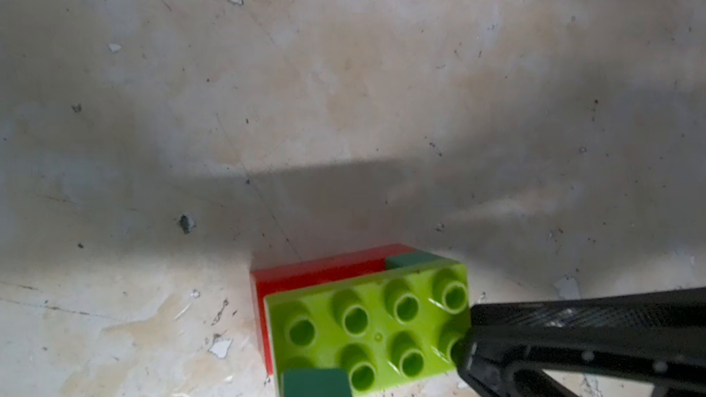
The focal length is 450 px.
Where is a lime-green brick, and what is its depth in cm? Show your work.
Position in the image: (379, 325)
Opposite edges: (273, 353), (469, 311)
Size in pixels = √((469 − 273)² + (353 − 311)²) = 200 px
Real size ≈ 6.3 cm
Depth = focal length × real size ÷ size in pixels = 450 × 6.3 ÷ 200 = 14.2 cm
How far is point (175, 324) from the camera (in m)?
0.166
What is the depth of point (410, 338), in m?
0.141
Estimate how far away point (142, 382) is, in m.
0.163
